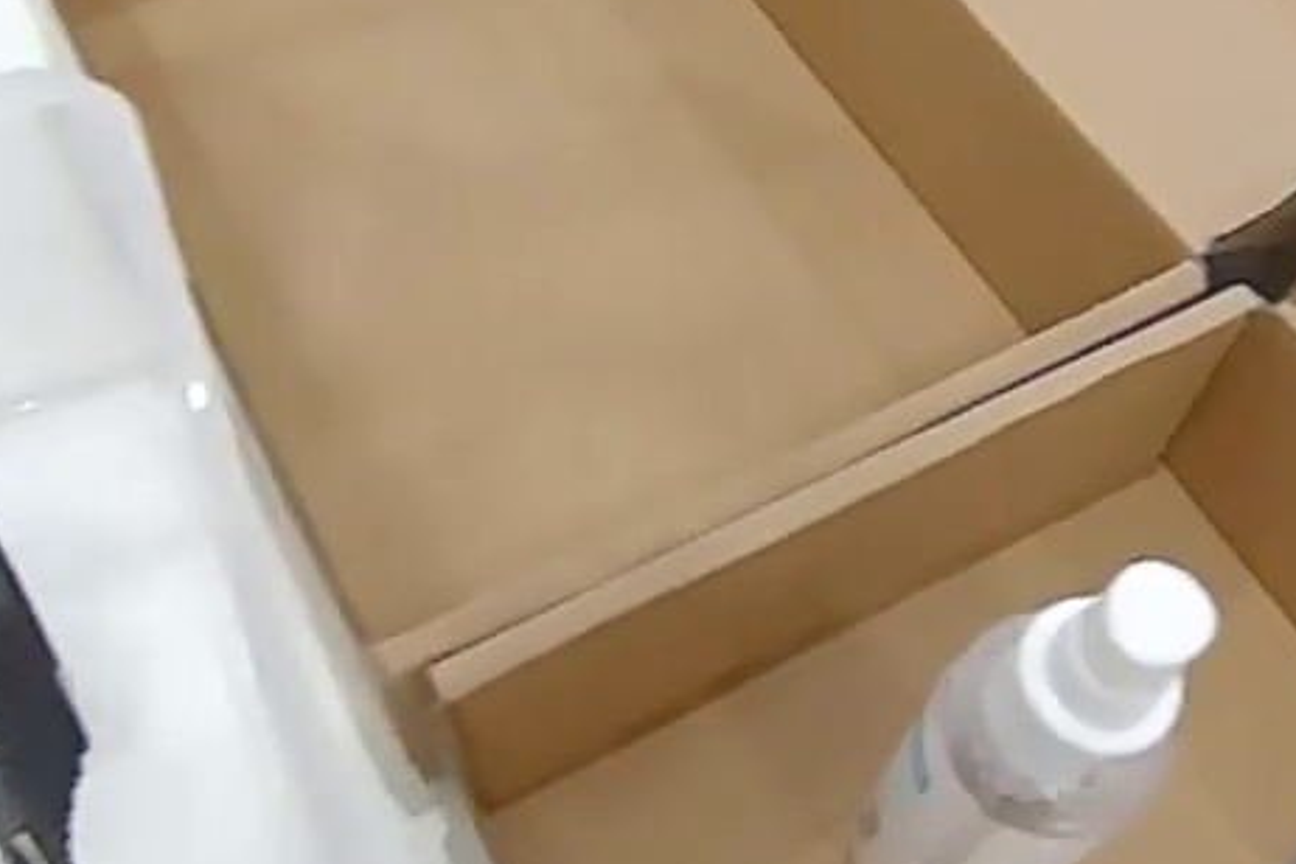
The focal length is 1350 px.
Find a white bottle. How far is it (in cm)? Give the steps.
Location: (1028, 753)
Edges: (966, 652), (1112, 837)
Span in pixels = √((1112 - 966)² + (837 - 652)²) = 236 px
True span ≈ 4.0 cm
Distance = focal length · true span / span in pixels = 1350 · 4.0 / 236 = 22.9 cm
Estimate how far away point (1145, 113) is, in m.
0.35
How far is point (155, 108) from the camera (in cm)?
39.8
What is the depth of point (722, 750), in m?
0.31
